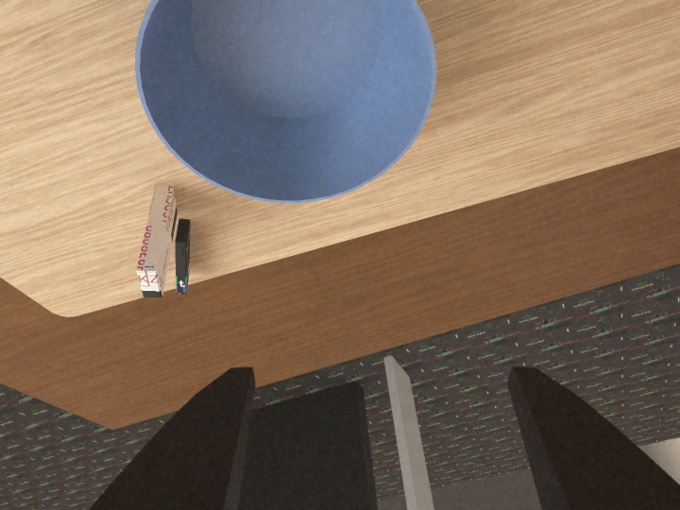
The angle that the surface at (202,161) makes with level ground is 87 degrees.
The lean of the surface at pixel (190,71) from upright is 27 degrees.
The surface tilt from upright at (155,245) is 0 degrees.
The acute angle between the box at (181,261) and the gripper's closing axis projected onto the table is 77 degrees.
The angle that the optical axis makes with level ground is 40 degrees.
